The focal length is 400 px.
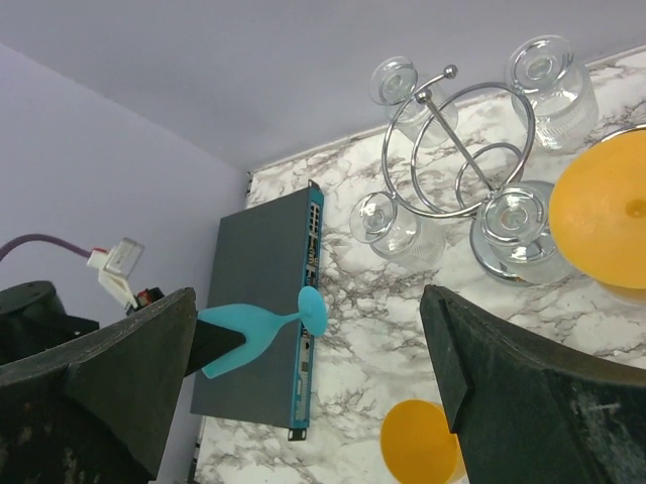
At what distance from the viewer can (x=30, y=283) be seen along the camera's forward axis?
1.178 feet

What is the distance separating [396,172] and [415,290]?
0.743 feet

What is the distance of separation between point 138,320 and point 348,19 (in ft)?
1.888

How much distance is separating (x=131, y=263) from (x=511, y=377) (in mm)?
407

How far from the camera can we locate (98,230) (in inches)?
30.13

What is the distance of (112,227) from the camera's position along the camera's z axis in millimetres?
786

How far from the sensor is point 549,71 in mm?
341

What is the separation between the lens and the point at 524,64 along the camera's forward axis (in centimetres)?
35.4

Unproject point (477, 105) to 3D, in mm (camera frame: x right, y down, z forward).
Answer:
(253, -233, 655)

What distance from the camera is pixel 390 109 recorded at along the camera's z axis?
1.439ft

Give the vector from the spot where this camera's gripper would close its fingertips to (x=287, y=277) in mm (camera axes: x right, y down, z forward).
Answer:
(-68, 43, 603)

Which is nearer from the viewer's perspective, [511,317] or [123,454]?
[123,454]

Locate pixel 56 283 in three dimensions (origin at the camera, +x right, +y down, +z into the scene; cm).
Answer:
(-48.3, 7.0, 70.0)

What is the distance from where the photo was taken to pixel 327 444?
636 millimetres

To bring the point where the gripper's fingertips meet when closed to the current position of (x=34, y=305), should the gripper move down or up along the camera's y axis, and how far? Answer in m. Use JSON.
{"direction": "down", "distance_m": 0.031}

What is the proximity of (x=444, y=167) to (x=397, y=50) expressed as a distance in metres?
0.199

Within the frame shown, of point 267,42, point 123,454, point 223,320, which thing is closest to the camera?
point 123,454

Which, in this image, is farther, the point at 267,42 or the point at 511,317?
the point at 267,42

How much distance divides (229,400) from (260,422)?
0.324 feet

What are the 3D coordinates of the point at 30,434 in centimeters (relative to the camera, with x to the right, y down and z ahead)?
(-5.0, 3.2, 6.6)

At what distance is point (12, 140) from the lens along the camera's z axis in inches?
26.52

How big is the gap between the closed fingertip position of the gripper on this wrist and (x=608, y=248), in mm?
147

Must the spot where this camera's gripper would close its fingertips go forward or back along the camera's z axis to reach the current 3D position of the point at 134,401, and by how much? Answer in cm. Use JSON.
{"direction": "back", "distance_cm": 4.8}

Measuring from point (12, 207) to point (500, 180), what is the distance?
797 mm

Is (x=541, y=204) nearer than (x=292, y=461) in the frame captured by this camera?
Yes

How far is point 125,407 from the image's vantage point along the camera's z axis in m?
0.097

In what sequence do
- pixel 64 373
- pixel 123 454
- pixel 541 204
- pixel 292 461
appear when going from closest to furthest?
pixel 64 373 → pixel 123 454 → pixel 541 204 → pixel 292 461
